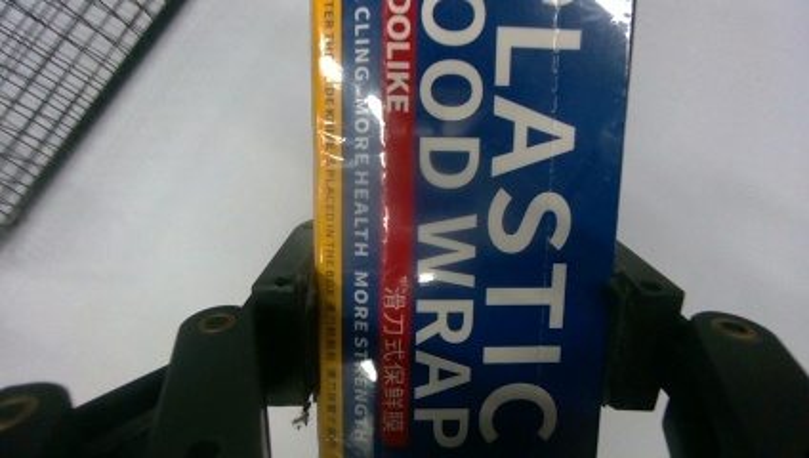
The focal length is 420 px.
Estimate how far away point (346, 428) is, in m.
0.07
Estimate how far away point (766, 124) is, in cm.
24.6
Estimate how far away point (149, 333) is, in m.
0.23
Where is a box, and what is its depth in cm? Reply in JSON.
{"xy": [470, 92], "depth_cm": 6.0}
